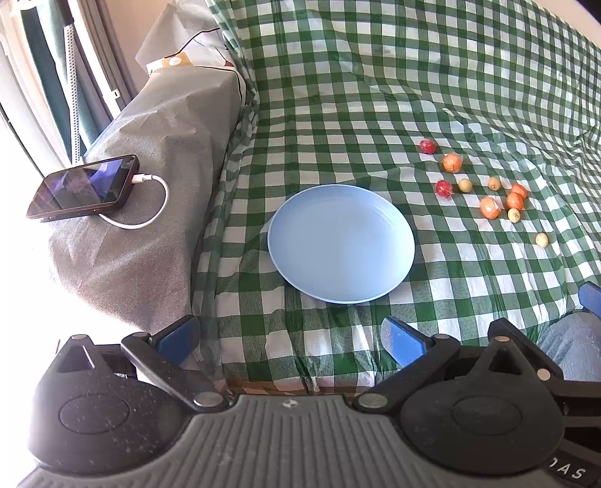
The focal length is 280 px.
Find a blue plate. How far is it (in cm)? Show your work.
Position in the image: (339, 243)
Opposite edges: (268, 244), (414, 244)
Size in the image = 414 - 268 = 146 px
Physical size ≈ 19.9 cm
Depth = focal length * physical size / size in the image = 280 * 19.9 / 146 = 38.2 cm
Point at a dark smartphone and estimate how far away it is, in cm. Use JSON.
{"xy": [98, 187], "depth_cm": 24.2}
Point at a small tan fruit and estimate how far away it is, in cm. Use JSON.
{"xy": [514, 216], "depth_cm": 38.6}
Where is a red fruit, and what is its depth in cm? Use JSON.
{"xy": [443, 187], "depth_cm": 42.2}
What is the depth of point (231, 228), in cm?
41.2
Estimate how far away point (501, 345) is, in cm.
7.5
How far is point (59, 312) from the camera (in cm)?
18.8
